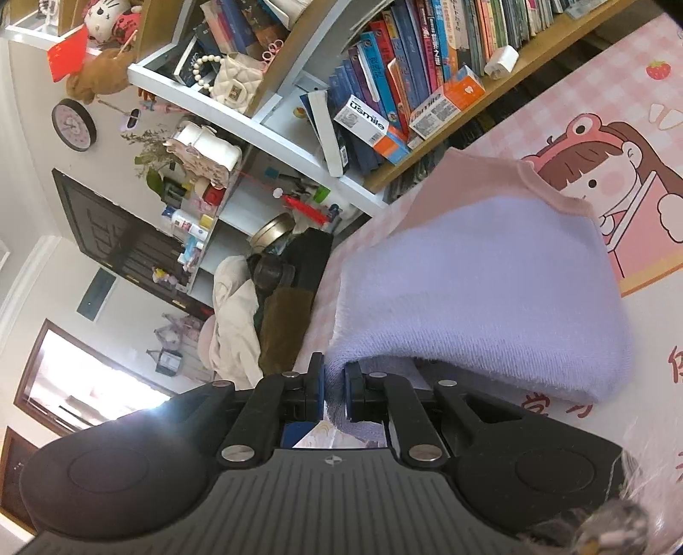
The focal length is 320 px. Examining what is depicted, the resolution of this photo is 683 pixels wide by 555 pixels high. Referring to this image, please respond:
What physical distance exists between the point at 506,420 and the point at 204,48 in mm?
665

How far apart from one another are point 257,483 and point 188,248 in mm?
1317

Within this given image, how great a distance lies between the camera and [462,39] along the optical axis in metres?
0.36

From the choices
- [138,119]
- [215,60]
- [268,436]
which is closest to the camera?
[268,436]

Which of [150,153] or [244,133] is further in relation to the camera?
[150,153]

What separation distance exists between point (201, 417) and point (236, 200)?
966 mm

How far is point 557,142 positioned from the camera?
26.8 cm

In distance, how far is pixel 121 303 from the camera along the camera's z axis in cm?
235.3

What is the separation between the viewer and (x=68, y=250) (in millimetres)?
2321

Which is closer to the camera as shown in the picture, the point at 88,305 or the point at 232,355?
the point at 232,355

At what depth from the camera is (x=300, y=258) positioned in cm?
76.9

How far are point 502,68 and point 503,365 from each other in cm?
44.7

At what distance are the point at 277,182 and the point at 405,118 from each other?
2.020ft

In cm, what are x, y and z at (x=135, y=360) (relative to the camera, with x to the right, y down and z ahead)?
(-168.0, 64.3, 231.0)

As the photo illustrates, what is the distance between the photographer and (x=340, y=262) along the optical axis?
0.69m

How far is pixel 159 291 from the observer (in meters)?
2.33

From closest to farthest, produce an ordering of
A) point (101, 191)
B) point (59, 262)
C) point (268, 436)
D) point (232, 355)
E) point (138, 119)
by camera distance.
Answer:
point (268, 436) < point (138, 119) < point (232, 355) < point (101, 191) < point (59, 262)

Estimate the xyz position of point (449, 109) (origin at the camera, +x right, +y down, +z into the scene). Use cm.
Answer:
(18.9, -27.9, 42.9)

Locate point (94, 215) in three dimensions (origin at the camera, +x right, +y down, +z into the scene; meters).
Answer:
(-1.641, -0.481, 1.728)

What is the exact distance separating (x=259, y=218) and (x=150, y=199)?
76.4cm

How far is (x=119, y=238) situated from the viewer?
6.088 ft

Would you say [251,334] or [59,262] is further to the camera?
[59,262]

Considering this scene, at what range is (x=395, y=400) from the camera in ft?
0.26
